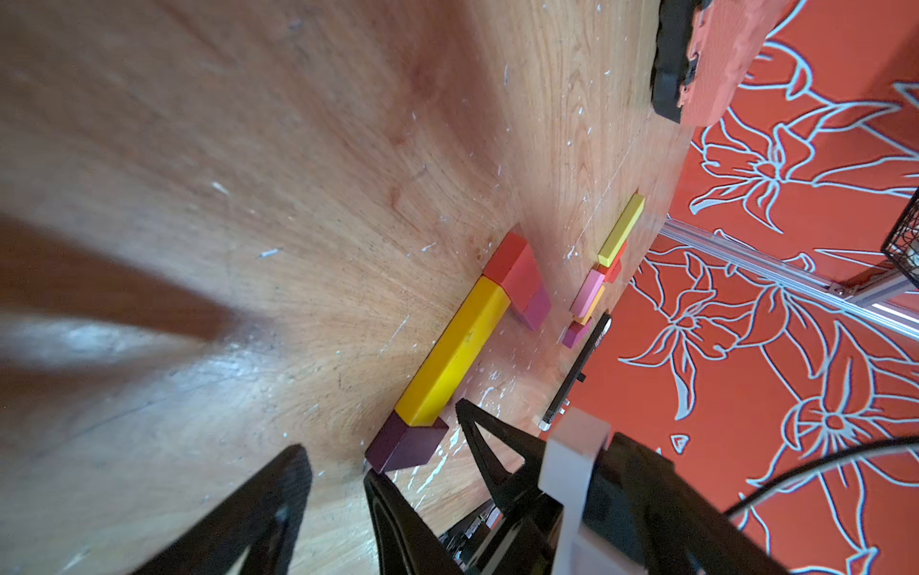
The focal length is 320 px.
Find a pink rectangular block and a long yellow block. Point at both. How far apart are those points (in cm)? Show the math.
Pink rectangular block: pixel (591, 284), depth ~ 41.3 cm
Long yellow block: pixel (442, 372), depth ~ 18.5 cm
Difference in the image plane ~ 18.1 cm
Depth difference = 41.3 - 18.5 = 22.8 cm
Total distance = sqrt(difference in the image plane**2 + depth difference**2) = sqrt(18.1**2 + 22.8**2) = 29.1 cm
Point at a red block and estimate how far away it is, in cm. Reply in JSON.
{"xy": [512, 268], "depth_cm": 19.0}
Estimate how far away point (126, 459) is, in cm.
8.6
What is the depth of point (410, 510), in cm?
15.5
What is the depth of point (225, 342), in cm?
9.3
